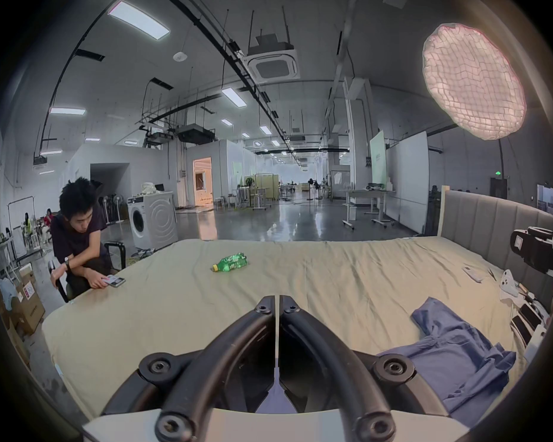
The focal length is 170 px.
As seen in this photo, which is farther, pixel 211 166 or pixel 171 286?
pixel 211 166

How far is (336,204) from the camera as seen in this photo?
6012mm

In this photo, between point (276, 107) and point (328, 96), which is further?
point (276, 107)

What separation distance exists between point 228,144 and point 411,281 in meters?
7.578

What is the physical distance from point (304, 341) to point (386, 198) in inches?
181.72

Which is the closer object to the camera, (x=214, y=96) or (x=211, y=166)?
(x=214, y=96)

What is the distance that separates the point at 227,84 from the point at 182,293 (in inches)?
228.08

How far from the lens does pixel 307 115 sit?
22.506ft

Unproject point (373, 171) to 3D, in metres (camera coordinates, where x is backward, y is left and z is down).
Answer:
(-3.926, -2.585, -1.343)

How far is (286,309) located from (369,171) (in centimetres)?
627.3

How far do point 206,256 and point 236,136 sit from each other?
8.020 m

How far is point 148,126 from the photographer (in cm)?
467.4

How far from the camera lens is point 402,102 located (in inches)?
182.96

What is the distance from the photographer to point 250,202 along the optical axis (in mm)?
6104

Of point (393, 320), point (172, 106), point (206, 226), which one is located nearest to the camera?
point (393, 320)

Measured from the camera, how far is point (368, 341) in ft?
0.960

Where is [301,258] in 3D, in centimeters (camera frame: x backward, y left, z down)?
(-79.7, -12.0, 18.2)

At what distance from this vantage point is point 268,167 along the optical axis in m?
7.459

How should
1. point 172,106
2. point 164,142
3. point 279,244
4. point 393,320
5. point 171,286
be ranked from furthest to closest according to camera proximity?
1. point 164,142
2. point 172,106
3. point 279,244
4. point 171,286
5. point 393,320

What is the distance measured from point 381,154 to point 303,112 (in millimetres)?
4988

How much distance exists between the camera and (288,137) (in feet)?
23.756

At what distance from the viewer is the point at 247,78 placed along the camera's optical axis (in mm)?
3484

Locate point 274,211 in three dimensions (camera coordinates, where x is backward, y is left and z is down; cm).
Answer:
(-517.9, 5.9, -27.8)
